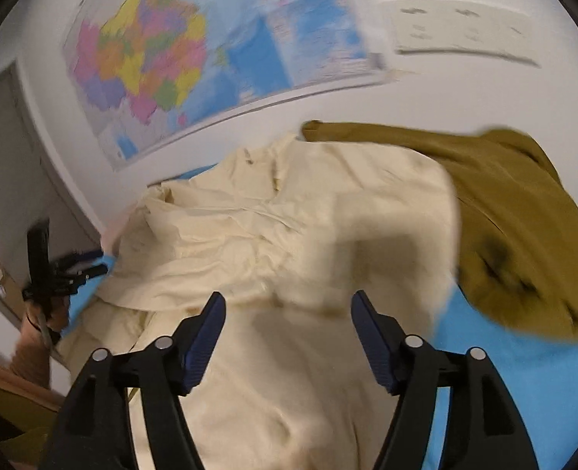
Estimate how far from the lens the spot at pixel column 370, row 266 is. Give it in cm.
approximately 19.7 centimetres
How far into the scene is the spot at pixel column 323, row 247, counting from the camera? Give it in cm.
approximately 23.4 centimetres
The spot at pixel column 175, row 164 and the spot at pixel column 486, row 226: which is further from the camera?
the spot at pixel column 175, row 164
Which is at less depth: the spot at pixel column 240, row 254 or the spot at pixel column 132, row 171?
the spot at pixel column 240, row 254
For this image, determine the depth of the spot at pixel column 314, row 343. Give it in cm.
approximately 17.5 centimetres
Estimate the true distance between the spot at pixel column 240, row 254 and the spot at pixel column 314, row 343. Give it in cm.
approximately 15.1 centimetres
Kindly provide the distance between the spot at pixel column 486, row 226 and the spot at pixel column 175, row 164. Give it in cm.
approximately 66.6 centimetres
